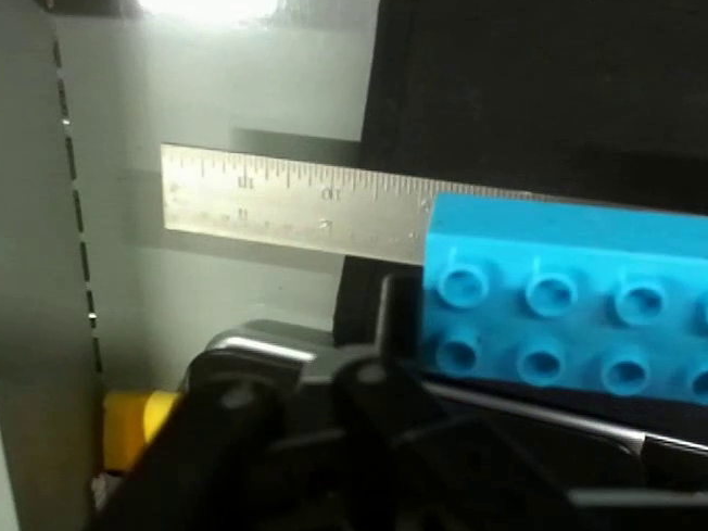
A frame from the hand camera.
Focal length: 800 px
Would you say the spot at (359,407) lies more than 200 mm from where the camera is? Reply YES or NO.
NO

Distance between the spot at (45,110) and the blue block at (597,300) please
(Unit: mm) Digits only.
184

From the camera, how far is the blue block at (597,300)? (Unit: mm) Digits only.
143

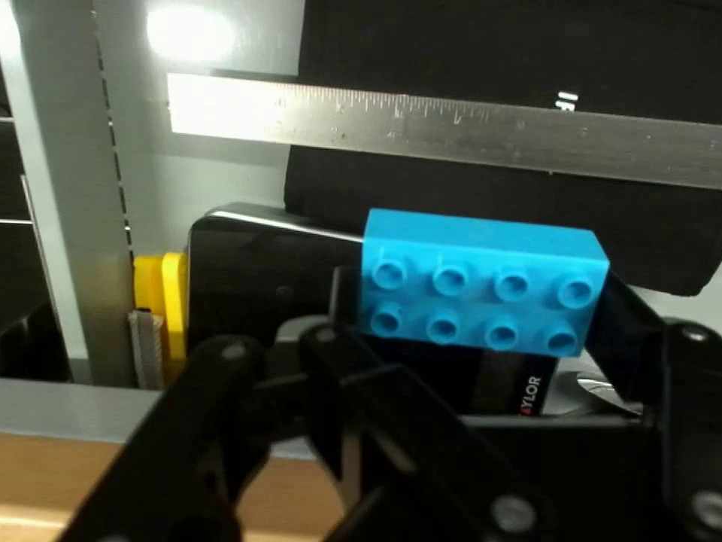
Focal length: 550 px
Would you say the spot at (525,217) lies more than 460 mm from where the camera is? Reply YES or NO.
NO

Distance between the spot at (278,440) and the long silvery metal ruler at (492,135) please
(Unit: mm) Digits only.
157

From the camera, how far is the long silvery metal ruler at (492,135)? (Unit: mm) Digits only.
224

